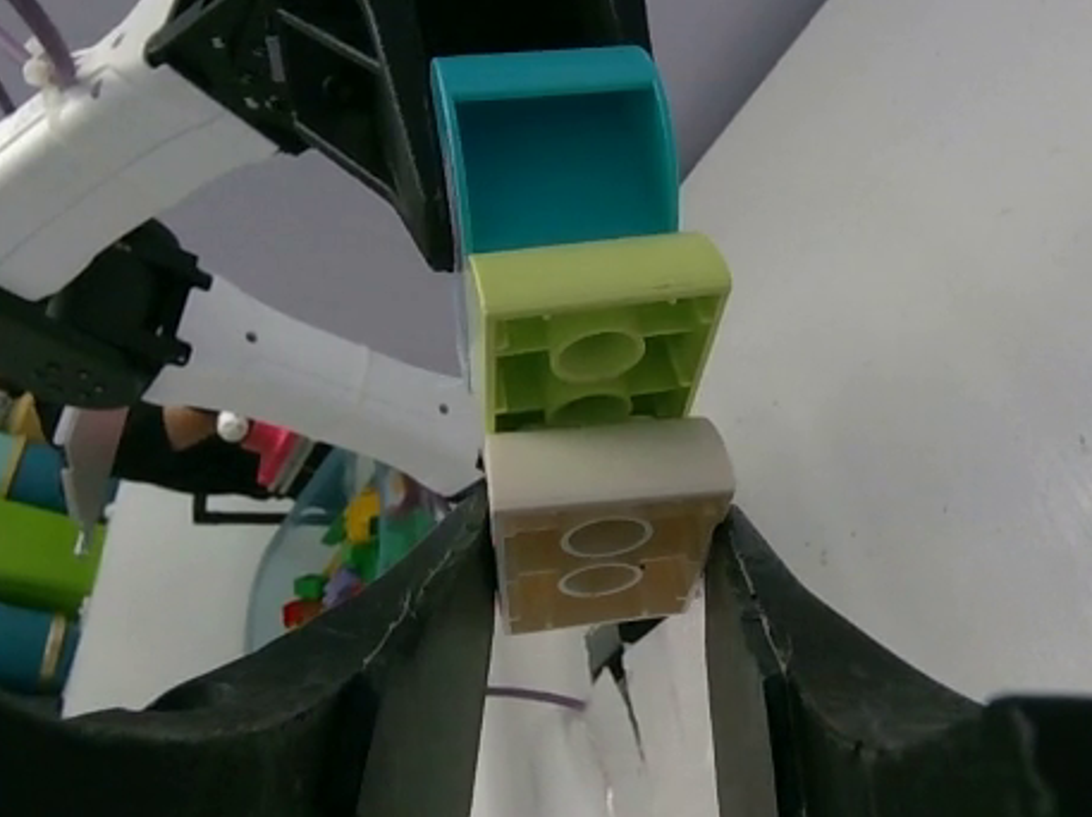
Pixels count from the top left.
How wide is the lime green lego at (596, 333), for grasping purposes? ~3.1 cm
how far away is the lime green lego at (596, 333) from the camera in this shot ~12.1 cm
